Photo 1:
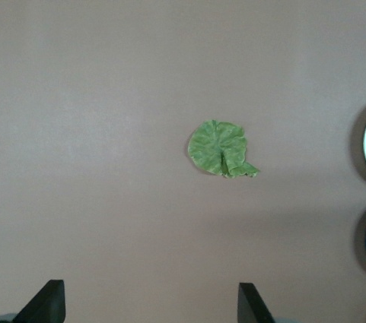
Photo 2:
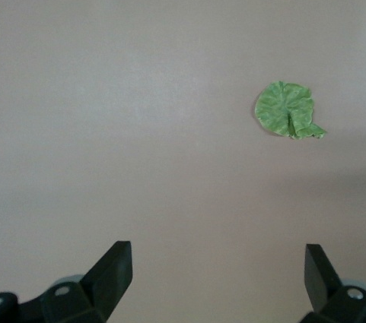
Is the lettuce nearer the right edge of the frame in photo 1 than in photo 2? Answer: No.
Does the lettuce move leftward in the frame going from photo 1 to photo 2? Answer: No.
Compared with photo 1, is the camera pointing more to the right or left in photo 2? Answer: Left.
